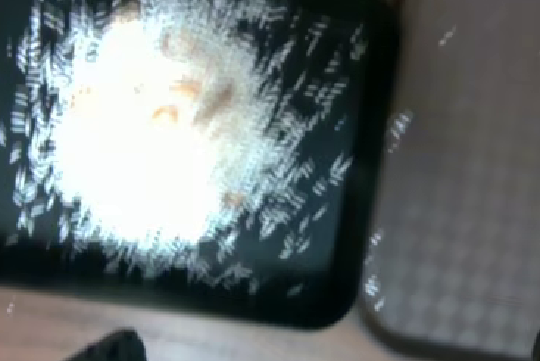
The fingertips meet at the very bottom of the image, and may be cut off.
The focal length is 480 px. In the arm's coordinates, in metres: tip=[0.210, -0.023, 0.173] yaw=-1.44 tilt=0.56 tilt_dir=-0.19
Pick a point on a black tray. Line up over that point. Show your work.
Black tray: at (299, 293)
Going straight down, the gripper lands at: (273, 263)
Error right in the picture ≈ 0.015 m
Error up in the picture ≈ -0.017 m
Picture right, in the arm's axes = (cos(yaw), sin(yaw)) = (cos(-1.44), sin(-1.44)) = (0.130, -0.991)
Picture up, in the arm's axes = (-sin(yaw), cos(yaw)) = (0.991, 0.130)
Move = error right · picture right + error up · picture up = 0.015 · (0.130, -0.991) + (-0.017) · (0.991, 0.130) = (-0.015, -0.017) m
New position = tip + move = (0.210, -0.023) + (-0.015, -0.017) = (0.195, -0.040) m
Length of the move = √((-0.015)² + (-0.017)²) = 0.023 m
Lined up already (within 0.02 m)? 0.023 ≥ 0.02, so no
